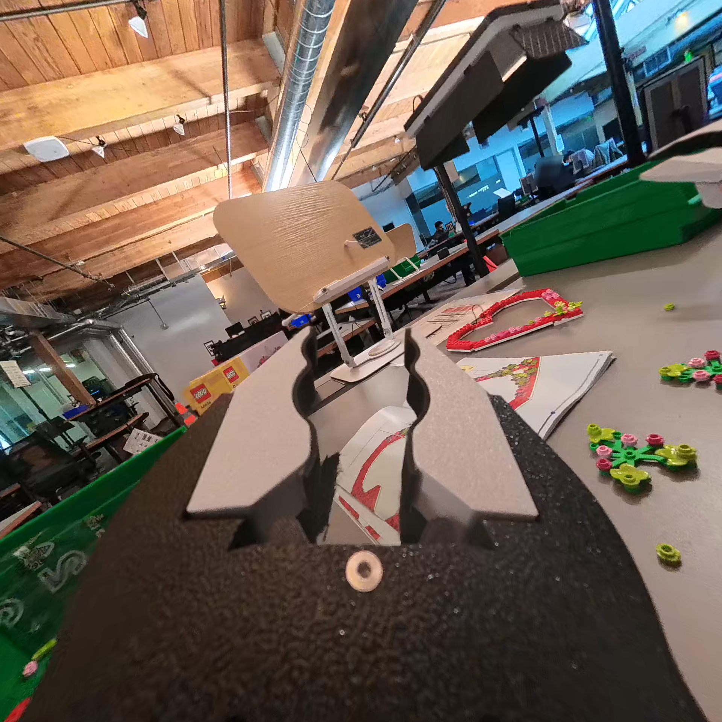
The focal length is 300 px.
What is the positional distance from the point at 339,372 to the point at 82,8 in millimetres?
3420

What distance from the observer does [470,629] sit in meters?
0.044

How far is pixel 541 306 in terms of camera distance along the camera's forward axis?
1.495 feet

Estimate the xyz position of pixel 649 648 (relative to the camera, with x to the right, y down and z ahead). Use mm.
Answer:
(43, 43, 45)

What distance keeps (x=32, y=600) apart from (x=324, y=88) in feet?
14.355

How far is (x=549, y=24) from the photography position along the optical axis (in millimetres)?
537

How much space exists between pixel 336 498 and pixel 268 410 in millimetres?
216

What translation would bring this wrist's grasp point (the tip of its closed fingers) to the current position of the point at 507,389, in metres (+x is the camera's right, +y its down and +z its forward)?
(0.142, 0.042, 0.142)

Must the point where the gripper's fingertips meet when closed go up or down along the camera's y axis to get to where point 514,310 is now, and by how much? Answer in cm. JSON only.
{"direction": "up", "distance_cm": 6.8}

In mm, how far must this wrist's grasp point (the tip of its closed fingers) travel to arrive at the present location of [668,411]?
206

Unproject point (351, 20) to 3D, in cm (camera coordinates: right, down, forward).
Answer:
(-8.4, -288.1, 256.0)

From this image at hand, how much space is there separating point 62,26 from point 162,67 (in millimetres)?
710

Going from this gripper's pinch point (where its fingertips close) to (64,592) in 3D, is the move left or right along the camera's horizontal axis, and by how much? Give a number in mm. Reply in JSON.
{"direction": "left", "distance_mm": 284}

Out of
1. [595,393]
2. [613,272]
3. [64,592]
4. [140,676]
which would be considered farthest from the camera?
[613,272]

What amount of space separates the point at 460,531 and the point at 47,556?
41.8 cm

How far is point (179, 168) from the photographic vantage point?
12.760ft

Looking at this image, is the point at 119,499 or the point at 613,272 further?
the point at 613,272

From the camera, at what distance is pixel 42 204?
11.242ft

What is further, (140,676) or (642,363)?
(642,363)

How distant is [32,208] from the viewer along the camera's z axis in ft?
11.151

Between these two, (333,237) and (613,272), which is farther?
(333,237)

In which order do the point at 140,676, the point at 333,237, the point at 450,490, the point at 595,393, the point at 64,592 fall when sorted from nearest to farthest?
1. the point at 140,676
2. the point at 450,490
3. the point at 595,393
4. the point at 64,592
5. the point at 333,237

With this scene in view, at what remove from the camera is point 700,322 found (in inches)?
10.04

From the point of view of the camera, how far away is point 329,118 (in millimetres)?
3601

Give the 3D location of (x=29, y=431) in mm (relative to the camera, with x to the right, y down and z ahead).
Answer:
(-5462, 1160, 4985)

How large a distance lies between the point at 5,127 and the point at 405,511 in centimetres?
407.8

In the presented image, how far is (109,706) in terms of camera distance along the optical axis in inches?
1.47
